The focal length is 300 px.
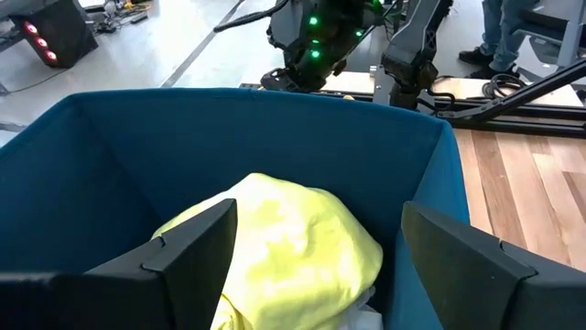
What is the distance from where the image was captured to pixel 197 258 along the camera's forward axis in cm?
7.3

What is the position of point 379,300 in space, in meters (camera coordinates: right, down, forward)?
(0.105, 0.164, 0.366)

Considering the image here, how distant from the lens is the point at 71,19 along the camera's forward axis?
2540mm

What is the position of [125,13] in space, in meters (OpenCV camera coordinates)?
(-1.900, -1.732, 3.289)

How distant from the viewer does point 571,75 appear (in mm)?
467

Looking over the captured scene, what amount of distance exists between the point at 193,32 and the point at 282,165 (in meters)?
3.091

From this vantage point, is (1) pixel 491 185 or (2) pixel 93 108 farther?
(1) pixel 491 185

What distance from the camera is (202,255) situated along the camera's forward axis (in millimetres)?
75

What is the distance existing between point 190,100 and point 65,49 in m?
3.055

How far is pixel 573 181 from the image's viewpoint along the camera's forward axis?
0.491 metres

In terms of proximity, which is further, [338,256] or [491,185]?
[491,185]

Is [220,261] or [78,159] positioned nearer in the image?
[220,261]

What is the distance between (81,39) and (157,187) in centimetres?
309.0

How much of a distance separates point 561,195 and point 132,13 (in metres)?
4.058

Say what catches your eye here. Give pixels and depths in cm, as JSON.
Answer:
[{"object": "shirt", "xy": [285, 233], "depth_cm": 31.1}]

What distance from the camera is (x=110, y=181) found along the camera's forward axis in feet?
1.207

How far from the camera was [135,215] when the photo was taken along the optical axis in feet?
1.336

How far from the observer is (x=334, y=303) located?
0.303 metres
